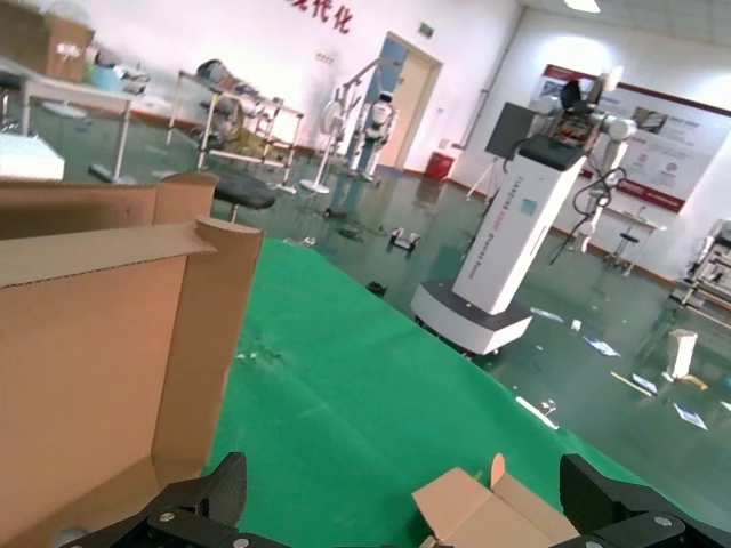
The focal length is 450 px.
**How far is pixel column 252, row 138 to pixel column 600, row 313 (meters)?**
3.810 meters.

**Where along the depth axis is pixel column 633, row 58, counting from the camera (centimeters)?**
604.5 centimeters.

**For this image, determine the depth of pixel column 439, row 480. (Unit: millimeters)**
472 millimeters.

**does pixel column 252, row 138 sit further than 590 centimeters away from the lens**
No.

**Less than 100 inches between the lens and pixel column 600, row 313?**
No.

